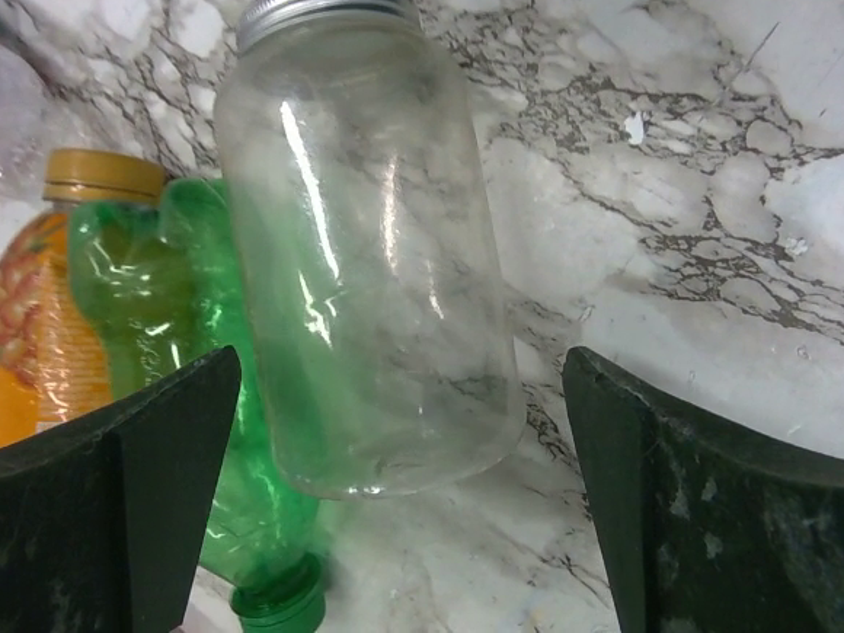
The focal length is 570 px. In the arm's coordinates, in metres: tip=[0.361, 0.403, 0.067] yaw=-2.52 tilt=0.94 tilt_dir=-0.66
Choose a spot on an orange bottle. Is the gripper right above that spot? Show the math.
Orange bottle: at (45, 377)
Where the gripper would land: (398, 362)
Error right in the picture ≈ -0.121 m
Error up in the picture ≈ -0.007 m
Picture right, in the arm's axes = (cos(yaw), sin(yaw)) = (cos(-2.52), sin(-2.52)) = (-0.813, -0.582)
Picture up, in the arm's axes = (-sin(yaw), cos(yaw)) = (0.582, -0.813)
Move = error right × picture right + error up × picture up = -0.121 × (-0.813, -0.582) + (-0.007) × (0.582, -0.813) = (0.094, 0.076) m
Goal = tip + move = (0.361, 0.403) + (0.094, 0.076) = (0.455, 0.479) m
Distance to move = √(0.094² + 0.076²) = 0.121 m
Lined up (within 0.02 m)? 0.121 ≥ 0.02, so no
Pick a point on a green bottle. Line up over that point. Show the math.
Green bottle: at (259, 530)
Where the gripper would land: (398, 362)
Error right in the picture ≈ -0.051 m
Error up in the picture ≈ -0.054 m
Picture right, in the arm's axes = (cos(yaw), sin(yaw)) = (cos(-2.52), sin(-2.52)) = (-0.813, -0.582)
Picture up, in the arm's axes = (-sin(yaw), cos(yaw)) = (0.582, -0.813)
Move = error right × picture right + error up × picture up = -0.051 × (-0.813, -0.582) + (-0.054) × (0.582, -0.813) = (0.010, 0.074) m
Goal = tip + move = (0.361, 0.403) + (0.010, 0.074) = (0.371, 0.477) m
Distance to move = √(0.010² + 0.074²) = 0.075 m
Lined up before the move (within 0.02 m)? 0.075 ≥ 0.02, so no
